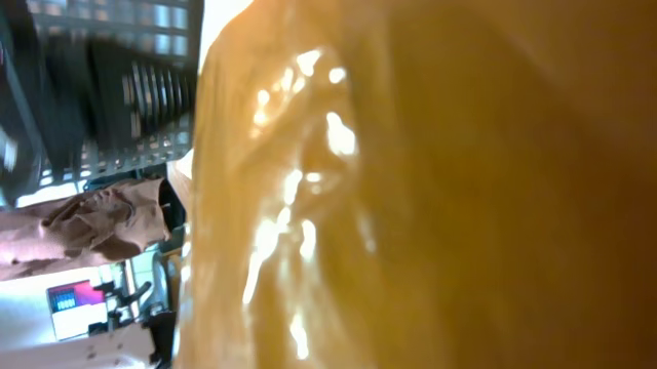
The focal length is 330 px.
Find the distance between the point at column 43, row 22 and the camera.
~40.7 centimetres
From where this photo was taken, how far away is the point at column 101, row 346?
~38.7 centimetres
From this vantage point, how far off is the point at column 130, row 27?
~44.6 centimetres
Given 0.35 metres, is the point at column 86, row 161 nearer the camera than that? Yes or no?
No
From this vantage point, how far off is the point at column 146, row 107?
~48.3 centimetres
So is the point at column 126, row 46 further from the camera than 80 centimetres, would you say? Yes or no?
No
